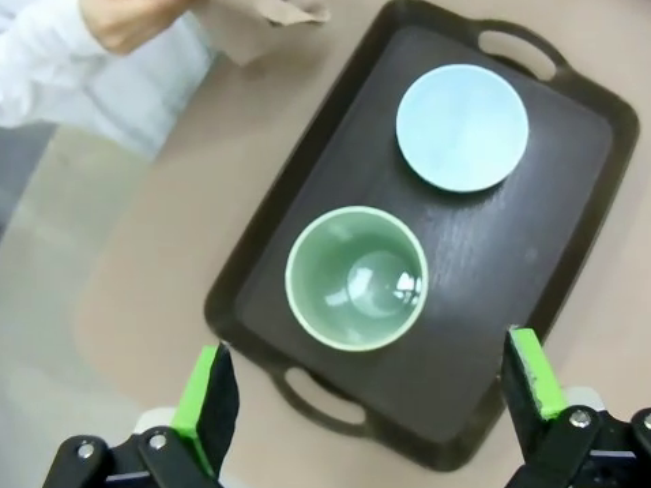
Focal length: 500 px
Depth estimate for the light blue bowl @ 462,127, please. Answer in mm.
approx. 410 millimeters
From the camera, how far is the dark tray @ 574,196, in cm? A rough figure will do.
approx. 43 centimeters
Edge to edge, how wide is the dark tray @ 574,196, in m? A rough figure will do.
approx. 0.28 meters
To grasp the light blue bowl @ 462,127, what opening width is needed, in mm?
approx. 114 millimeters
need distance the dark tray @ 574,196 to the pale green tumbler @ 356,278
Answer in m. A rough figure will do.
approx. 0.22 meters
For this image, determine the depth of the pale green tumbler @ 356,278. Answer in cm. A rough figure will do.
approx. 45 centimeters
